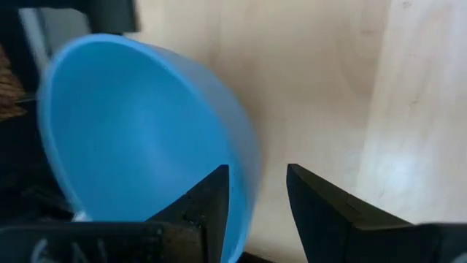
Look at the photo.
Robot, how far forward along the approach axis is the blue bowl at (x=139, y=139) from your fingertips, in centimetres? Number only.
8.4
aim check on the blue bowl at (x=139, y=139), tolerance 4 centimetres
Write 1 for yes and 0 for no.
0
